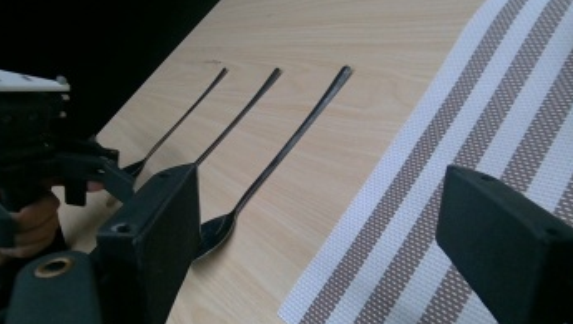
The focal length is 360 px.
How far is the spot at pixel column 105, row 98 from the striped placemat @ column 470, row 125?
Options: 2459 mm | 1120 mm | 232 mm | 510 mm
1120 mm
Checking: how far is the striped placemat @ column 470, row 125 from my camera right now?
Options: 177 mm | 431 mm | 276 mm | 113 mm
177 mm
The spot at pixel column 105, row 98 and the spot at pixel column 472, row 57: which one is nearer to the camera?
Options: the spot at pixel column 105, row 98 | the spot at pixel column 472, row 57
the spot at pixel column 472, row 57
